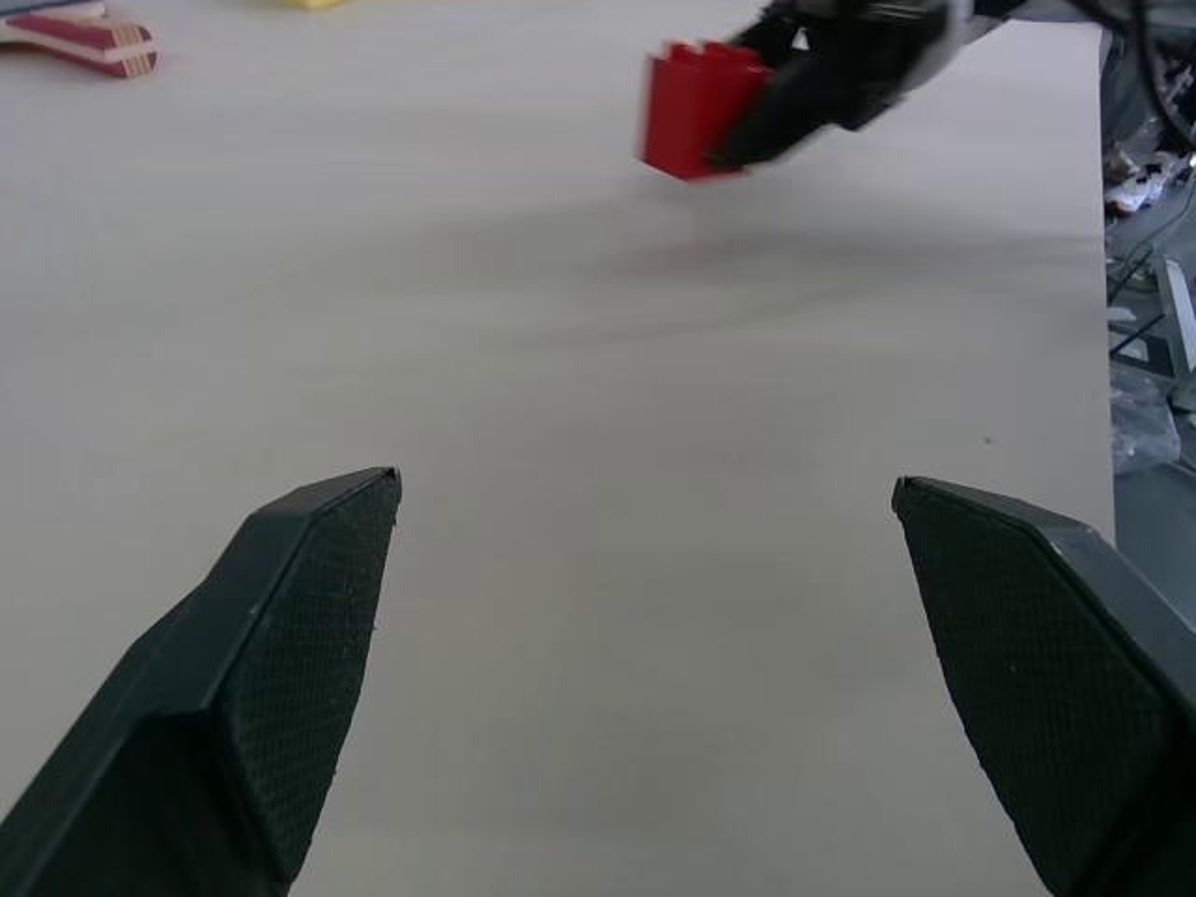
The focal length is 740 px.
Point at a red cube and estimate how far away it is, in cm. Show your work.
Pixel: (696, 107)
Edge pixels: (646, 86), (733, 122)
Size in pixels = sqrt((733 - 646)^2 + (122 - 86)^2) = 94 px
True size ≈ 3.9 cm
Distance = focal length * true size / size in pixels = 740 * 3.9 / 94 = 30.7 cm
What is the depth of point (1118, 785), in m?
0.062
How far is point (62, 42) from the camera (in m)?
0.421
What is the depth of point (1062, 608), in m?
0.069
